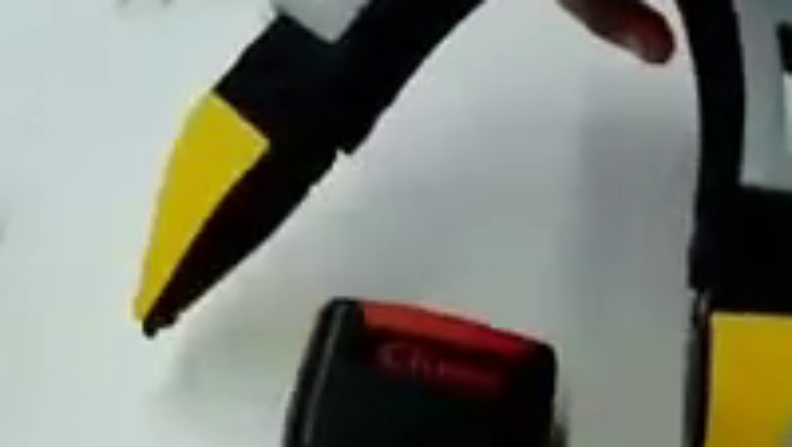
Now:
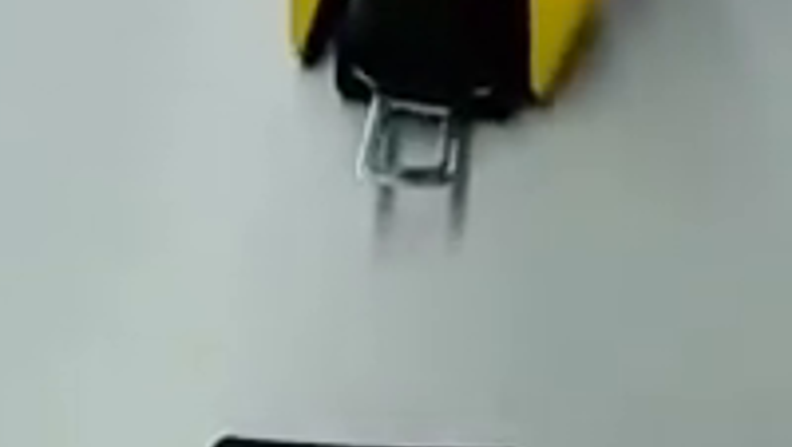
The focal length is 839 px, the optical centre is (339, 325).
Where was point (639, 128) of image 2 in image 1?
hidden
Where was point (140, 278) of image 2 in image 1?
out of view
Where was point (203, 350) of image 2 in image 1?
out of view
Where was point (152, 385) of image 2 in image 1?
out of view
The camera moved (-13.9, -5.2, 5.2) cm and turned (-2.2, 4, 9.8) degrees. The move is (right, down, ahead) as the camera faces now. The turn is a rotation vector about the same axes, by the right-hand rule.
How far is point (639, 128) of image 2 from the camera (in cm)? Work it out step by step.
Same point in image 1: hidden, so can't triangulate
Depth by eye ~ 22.6 cm
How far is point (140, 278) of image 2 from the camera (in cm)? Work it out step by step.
Same point in image 1: out of view, so can't triangulate
Depth by eye ~ 18.9 cm
